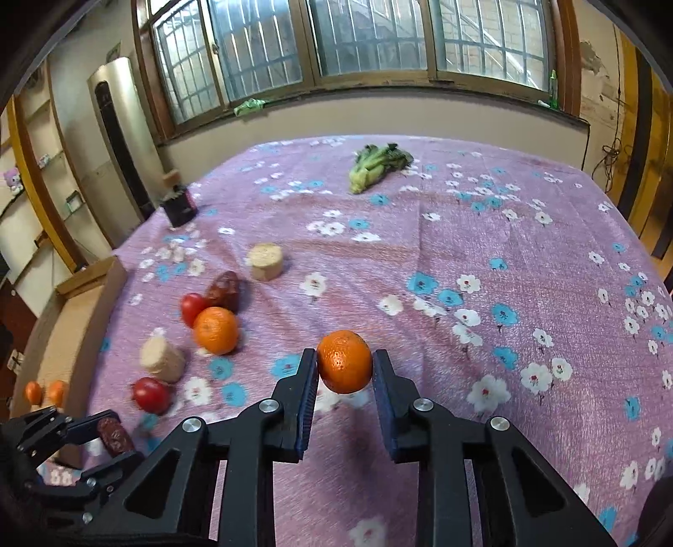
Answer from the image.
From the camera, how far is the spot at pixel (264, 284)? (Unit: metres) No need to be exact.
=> It's about 0.23 m away.
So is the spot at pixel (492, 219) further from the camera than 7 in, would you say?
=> yes
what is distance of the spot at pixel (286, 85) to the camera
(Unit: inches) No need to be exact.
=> About 44 in from the camera.
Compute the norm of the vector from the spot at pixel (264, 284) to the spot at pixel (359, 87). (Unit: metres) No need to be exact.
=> That's roughly 1.18 m.
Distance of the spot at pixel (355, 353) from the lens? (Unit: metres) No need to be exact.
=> Roughly 0.12 m from the viewpoint.
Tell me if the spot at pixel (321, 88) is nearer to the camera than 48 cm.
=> no
